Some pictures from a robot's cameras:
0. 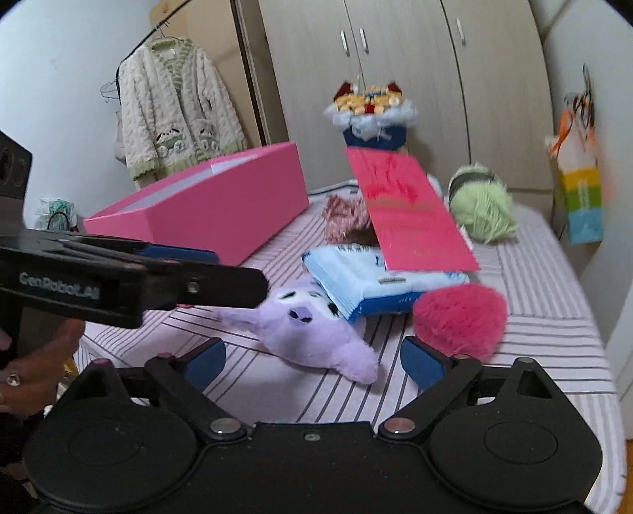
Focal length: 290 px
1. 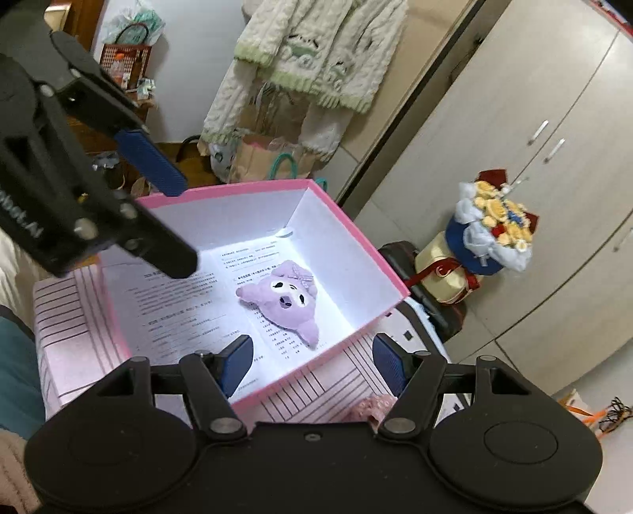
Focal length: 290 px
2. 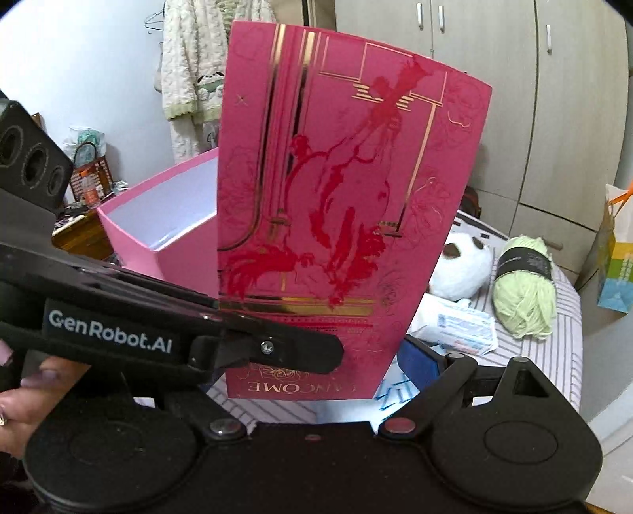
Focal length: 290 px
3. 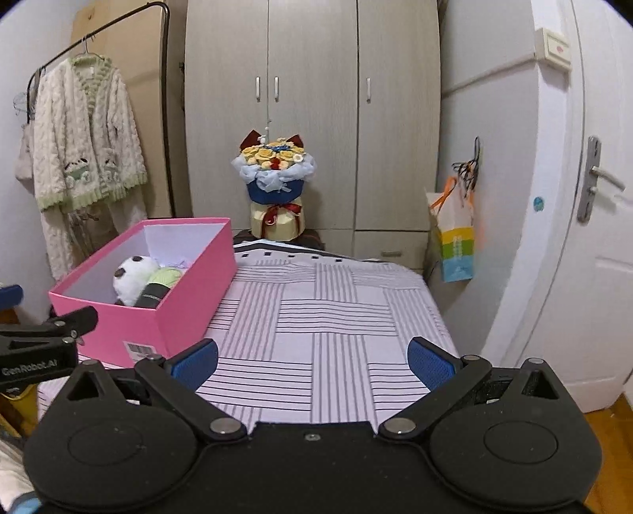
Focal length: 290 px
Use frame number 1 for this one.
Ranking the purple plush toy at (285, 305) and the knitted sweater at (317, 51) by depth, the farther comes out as the knitted sweater.
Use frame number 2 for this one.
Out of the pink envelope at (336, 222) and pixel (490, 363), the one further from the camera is pixel (490, 363).
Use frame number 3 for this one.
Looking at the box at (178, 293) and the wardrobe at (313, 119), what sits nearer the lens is the box.
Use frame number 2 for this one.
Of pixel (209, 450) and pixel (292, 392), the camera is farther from pixel (292, 392).
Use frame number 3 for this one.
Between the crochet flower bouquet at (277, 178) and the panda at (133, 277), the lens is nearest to the panda.
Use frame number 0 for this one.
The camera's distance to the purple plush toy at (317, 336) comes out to 16.7 centimetres.
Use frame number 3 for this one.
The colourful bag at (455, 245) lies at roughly 78.9 centimetres from the camera.
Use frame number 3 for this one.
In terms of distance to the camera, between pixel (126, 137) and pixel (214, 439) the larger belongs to pixel (126, 137).
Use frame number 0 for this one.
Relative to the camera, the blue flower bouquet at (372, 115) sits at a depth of 72.1 centimetres.
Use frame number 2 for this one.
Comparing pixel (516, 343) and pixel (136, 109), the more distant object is pixel (136, 109).
